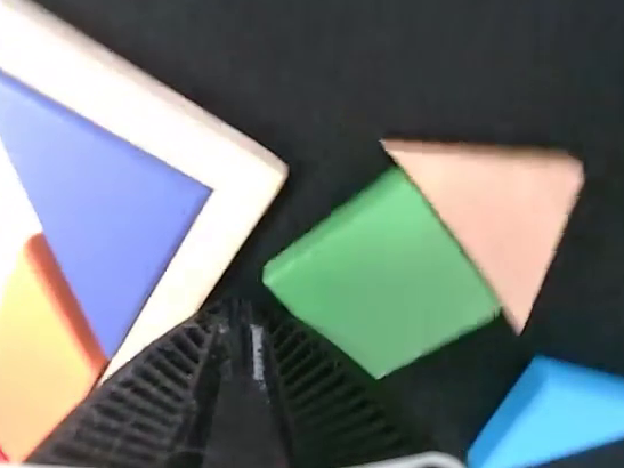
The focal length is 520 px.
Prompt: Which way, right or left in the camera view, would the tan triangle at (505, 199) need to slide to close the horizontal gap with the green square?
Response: left

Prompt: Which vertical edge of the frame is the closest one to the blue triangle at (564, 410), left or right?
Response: right

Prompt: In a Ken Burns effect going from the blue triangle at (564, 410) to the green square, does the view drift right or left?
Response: left

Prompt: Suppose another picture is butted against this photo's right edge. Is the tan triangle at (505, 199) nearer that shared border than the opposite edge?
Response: yes

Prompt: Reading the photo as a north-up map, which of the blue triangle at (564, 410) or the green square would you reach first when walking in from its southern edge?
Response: the blue triangle

